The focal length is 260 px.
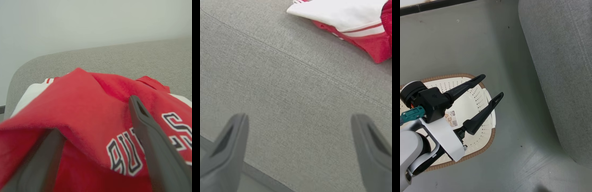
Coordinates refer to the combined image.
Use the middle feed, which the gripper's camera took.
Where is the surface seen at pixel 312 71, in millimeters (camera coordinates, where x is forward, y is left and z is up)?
(356, -23, 34)

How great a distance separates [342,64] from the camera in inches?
14.13

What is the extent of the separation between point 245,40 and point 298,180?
0.235m

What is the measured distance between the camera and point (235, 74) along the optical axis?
38.4cm

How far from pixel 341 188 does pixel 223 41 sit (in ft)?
0.924

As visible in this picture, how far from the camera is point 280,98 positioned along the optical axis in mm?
370

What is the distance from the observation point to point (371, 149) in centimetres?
8.3

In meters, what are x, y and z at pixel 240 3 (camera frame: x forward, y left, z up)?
(0.406, 0.087, 0.147)

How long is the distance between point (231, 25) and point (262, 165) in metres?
0.232

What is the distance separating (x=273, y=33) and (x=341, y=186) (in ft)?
0.818

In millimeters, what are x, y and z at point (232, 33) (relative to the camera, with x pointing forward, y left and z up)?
(379, 93, 92)

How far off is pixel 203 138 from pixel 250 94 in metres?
0.190

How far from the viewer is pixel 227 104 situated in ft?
1.342

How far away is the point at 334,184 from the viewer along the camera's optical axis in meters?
0.397

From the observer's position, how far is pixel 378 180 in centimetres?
7.7

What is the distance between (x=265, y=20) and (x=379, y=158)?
342mm

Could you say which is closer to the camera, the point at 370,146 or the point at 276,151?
the point at 370,146

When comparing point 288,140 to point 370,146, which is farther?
point 288,140

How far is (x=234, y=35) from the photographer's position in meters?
0.378

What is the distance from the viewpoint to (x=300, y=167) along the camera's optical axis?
0.408 metres
